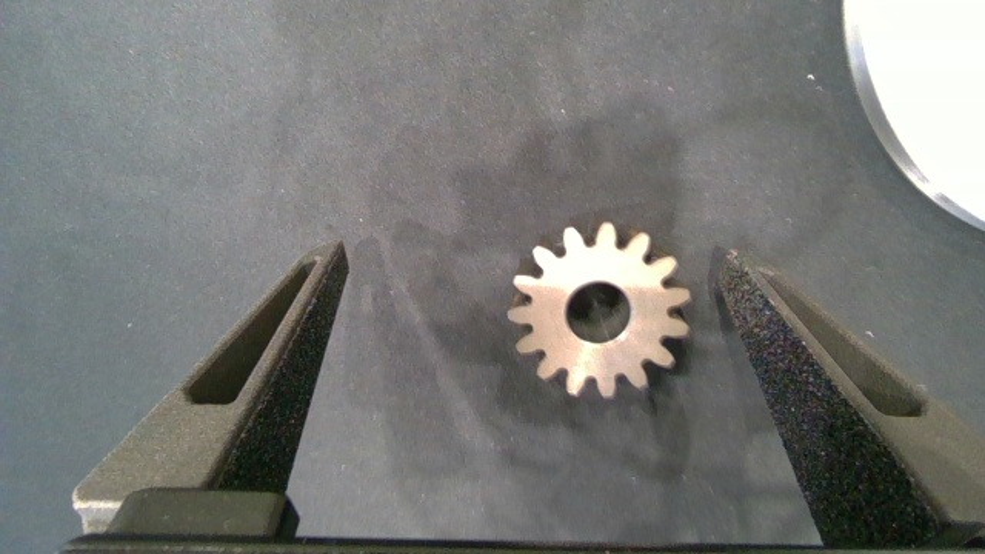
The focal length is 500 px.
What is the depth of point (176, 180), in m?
0.146
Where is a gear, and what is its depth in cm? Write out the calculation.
Position in the image: (596, 310)
Edge pixels: (593, 378), (607, 223)
Size in pixels = sqrt((607 - 593)**2 + (378 - 223)**2) = 156 px
True size ~ 4.1 cm
Distance from the camera = focal length * true size / size in pixels = 500 * 4.1 / 156 = 13.1 cm
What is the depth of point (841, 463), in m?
0.080
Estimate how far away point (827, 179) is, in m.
0.129
